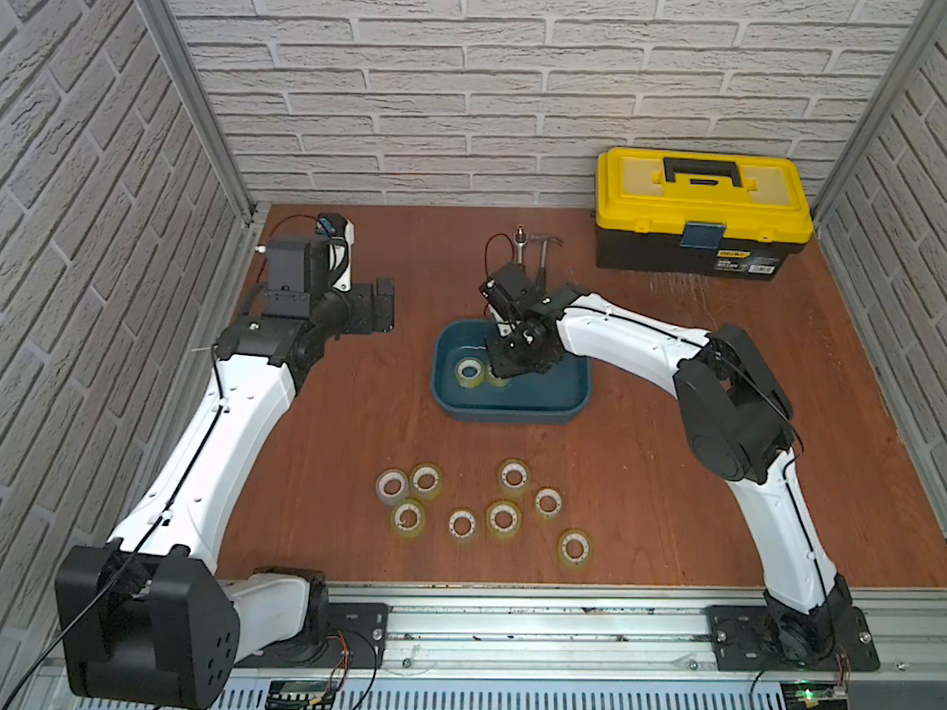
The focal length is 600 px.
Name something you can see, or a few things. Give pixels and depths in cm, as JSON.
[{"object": "yellow tape roll", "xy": [548, 502], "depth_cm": 86.3}, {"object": "yellow tape roll", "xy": [514, 473], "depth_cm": 88.5}, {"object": "yellow tape roll", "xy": [470, 382], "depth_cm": 98.1}, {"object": "yellow tape roll lowest", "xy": [575, 546], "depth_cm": 82.8}, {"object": "yellow tape roll", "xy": [504, 518], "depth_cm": 84.6}, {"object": "small black handled hammer", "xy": [546, 239], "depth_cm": 117.5}]
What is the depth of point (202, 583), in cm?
39.9
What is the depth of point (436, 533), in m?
0.838
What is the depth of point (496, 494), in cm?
86.9
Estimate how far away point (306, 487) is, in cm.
87.5
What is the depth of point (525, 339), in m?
0.737
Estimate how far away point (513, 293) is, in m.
0.792
